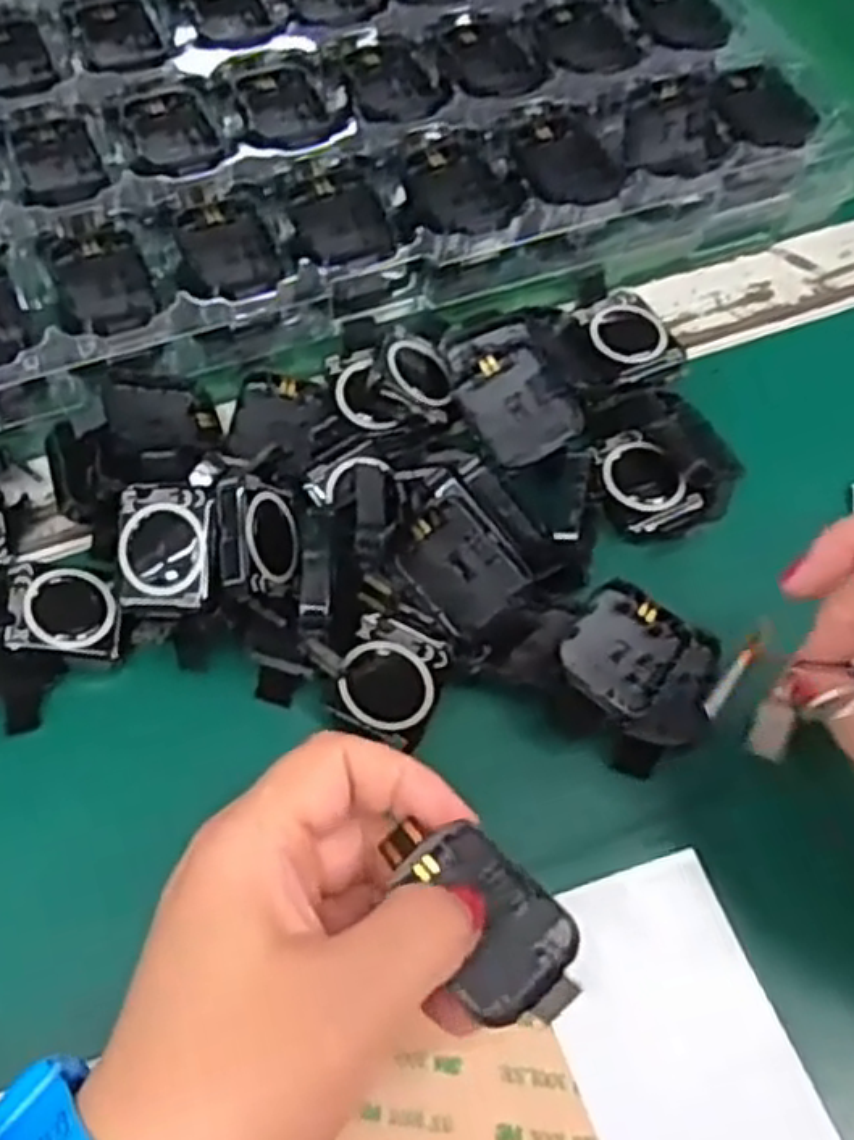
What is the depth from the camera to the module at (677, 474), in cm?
36.1
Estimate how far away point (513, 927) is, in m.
0.234
